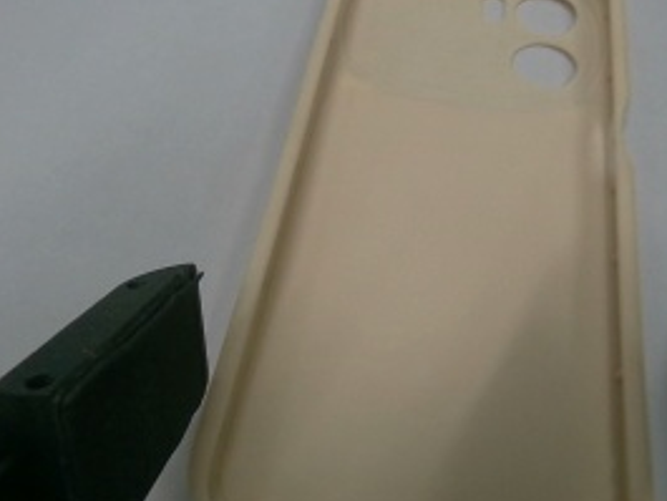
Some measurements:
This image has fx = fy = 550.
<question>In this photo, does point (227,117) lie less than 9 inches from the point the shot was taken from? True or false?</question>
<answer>true</answer>
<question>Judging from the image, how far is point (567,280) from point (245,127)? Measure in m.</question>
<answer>0.089 metres</answer>
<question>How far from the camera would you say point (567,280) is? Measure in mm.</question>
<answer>107 millimetres</answer>
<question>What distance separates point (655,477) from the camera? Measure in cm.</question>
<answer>8.8 centimetres</answer>
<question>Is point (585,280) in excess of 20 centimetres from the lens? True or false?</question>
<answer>false</answer>
